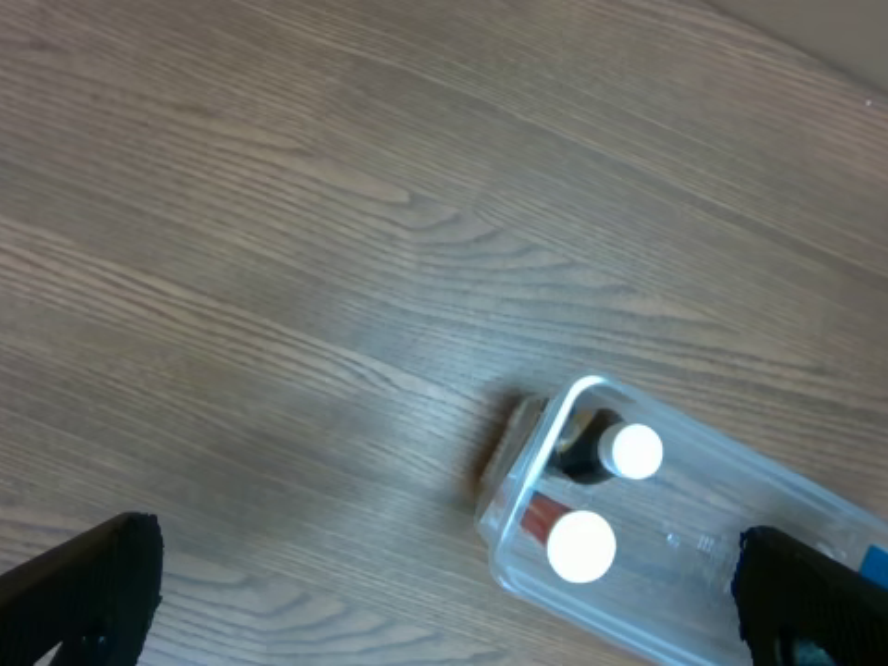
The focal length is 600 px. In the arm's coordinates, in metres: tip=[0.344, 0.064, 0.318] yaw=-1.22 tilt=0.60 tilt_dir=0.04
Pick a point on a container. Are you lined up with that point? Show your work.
Container: at (655, 604)
Where the gripper would land if it went straight down: (348, 433)
Offset right in the image ≈ 0.228 m
Offset up in the image ≈ -0.125 m
Image right, in the arm's axes = (cos(yaw), sin(yaw)) = (cos(-1.22), sin(-1.22)) = (0.344, -0.939)
Image up, in the arm's axes = (-sin(yaw), cos(yaw)) = (0.939, 0.344)
Move = offset right × image right + offset up × image up = 0.228 × (0.344, -0.939) + (-0.125) × (0.939, 0.344) = (-0.039, -0.257) m
Goal = tip + move = (0.344, 0.064) + (-0.039, -0.257) = (0.305, -0.193) m
Distance to move = √((-0.039)² + (-0.257)²) = 0.260 m
Lined up (within 0.02 m)? 0.260 ≥ 0.02, so no
